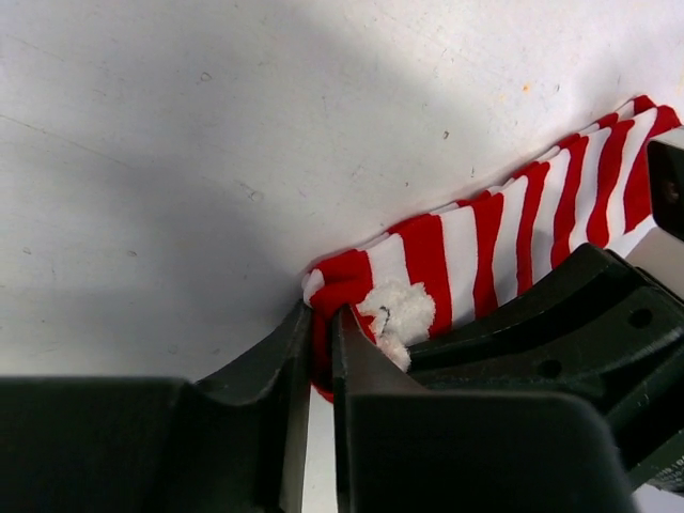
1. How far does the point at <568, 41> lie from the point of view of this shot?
16.4 centimetres
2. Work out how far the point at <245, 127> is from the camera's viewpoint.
11.0 centimetres
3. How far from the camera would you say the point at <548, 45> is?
16.0 centimetres
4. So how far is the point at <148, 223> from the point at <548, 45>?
15.8 centimetres
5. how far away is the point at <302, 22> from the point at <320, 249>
6.8 centimetres
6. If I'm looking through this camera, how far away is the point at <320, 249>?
14.3 centimetres
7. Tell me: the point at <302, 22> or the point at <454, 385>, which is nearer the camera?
the point at <302, 22>
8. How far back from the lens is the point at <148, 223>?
10.8 centimetres
